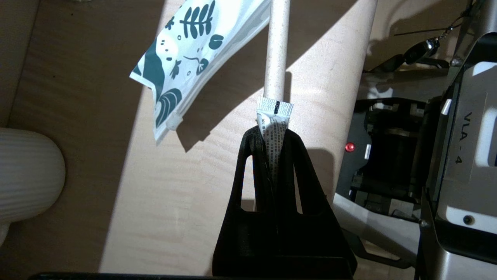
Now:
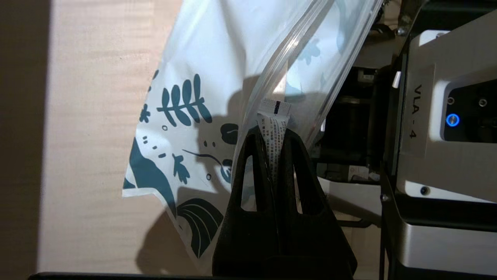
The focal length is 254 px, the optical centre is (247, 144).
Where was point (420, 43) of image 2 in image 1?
[474, 73]
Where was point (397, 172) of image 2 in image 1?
[439, 198]
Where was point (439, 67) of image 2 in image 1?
[490, 96]
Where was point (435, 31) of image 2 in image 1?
[491, 63]
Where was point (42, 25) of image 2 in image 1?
[151, 30]
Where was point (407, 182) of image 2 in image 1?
[448, 208]
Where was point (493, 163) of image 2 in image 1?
out of view
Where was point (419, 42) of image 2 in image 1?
[473, 72]
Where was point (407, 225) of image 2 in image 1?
[445, 252]
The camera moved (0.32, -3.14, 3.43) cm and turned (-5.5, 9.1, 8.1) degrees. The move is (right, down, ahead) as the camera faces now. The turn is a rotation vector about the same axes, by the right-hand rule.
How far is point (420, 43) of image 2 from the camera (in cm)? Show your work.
In image 1: (474, 73)
Lens distortion: small
With the camera's turn undone = (474, 73) rotated by (5.5, -9.1, -8.1) degrees = (404, 29)
Shift in x = 404 - 420 = -16 px
Pixels from centre = 404 - 247 = 157 px
Depth = (focal length * move right - pixels from centre * move ahead) / shift = (254 * 0.32 - 157 * 3.43) / (-16) = (81.28 - 538.51) / (-16) = -457.23 / (-16) = 28.6 cm
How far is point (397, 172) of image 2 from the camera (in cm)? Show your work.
In image 1: (439, 198)
Lens distortion: small
With the camera's turn undone = (439, 198) rotated by (5.5, -9.1, -8.1) degrees = (384, 147)
Shift in y = 147 - 172 = -25 px
Pixels from centre = 147 - 144 = 3 px
Depth = (focal length * move down - pixels from centre * move ahead) / shift = (254 * (-3.14) - 3 * 3.43) / (-25) = (-797.56 - 10.29) / (-25) = -807.85 / (-25) = 32.3 cm
